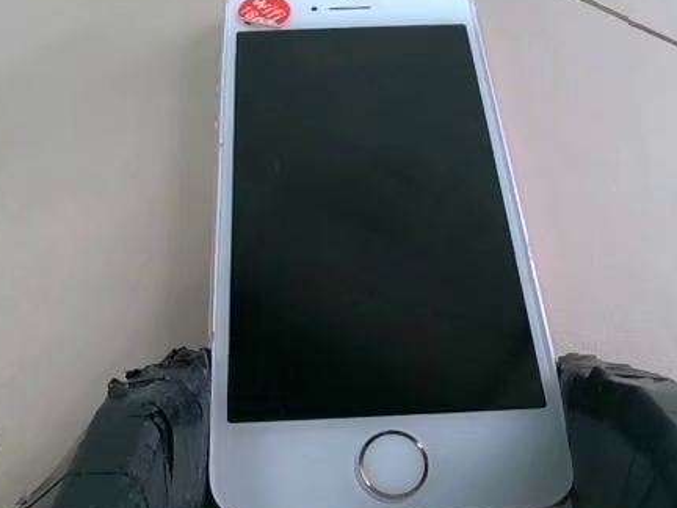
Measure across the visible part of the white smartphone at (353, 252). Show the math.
Actual span ~ 5.4 cm
Edge pixels: (213, 258), (526, 245)
Span in the image = sqrt((526 - 213)**2 + (258 - 245)**2) = 313 px
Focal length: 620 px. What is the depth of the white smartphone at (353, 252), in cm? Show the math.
Depth = focal length * actual span / span in the image = 620 * 5.4 / 313 = 10.7 cm
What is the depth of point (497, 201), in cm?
11.0
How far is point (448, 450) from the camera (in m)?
0.090
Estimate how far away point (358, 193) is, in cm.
11.0
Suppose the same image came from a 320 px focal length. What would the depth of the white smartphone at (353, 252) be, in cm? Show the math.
Depth = focal length * actual span / span in the image = 320 * 5.4 / 313 = 5.5 cm
